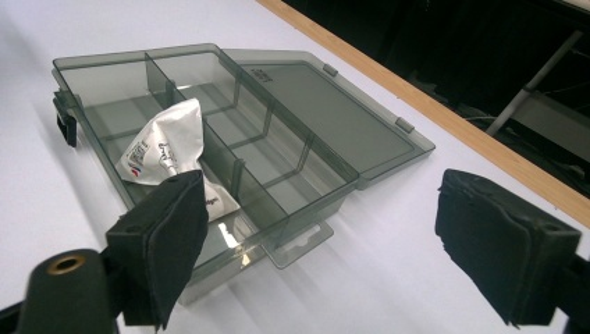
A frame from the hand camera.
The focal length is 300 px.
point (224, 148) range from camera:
7.8 inches.
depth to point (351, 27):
57.2 inches.
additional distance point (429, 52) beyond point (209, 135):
65.9 inches.
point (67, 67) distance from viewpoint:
8.6 inches.
